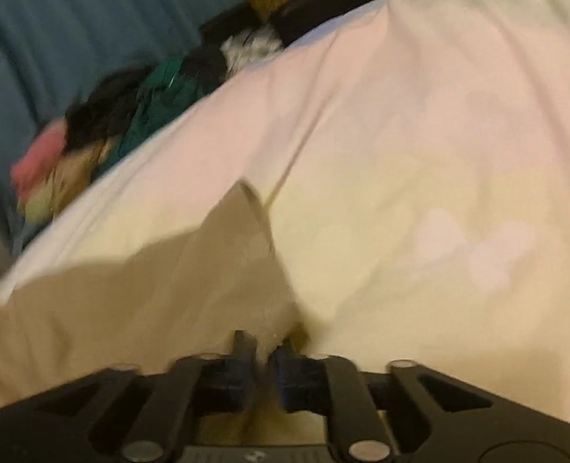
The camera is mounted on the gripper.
The additional distance from the camera to the spot at column 401, row 220, beyond the spot at column 525, row 240, is 3.7 cm.
Of the spot at column 206, row 81 and the spot at column 556, row 111, the shallower in depth is the spot at column 556, row 111.
Taking depth into account, the spot at column 206, row 81 and the spot at column 258, row 208 are 77.4 cm apart.
Measured from the camera, the closer of the spot at column 68, row 186 and the spot at column 258, row 208 is the spot at column 258, row 208.
The spot at column 417, row 65 is at a depth of 26.3 cm.
A straight line from the spot at column 525, row 240 to the spot at column 556, row 111 would be 9.8 cm long.
The spot at column 401, row 220 and the spot at column 68, row 186 are 90.6 cm apart.
